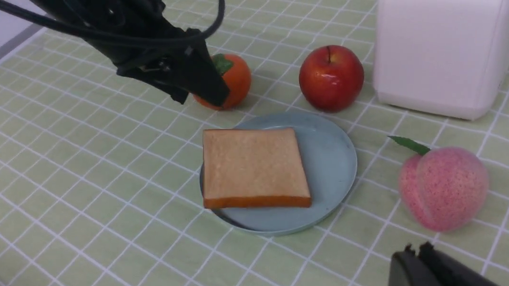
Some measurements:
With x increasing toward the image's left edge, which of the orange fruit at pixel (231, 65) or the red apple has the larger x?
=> The orange fruit.
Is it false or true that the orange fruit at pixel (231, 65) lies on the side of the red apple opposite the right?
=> True.
